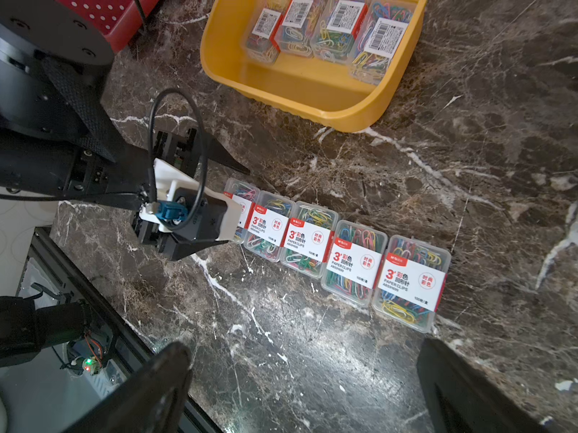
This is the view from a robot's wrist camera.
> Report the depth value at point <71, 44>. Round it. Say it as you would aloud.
fifteen centimetres
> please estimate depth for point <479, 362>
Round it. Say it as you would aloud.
twenty centimetres
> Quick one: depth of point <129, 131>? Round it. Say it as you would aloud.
forty-eight centimetres
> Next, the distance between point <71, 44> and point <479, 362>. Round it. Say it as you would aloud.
thirty-six centimetres
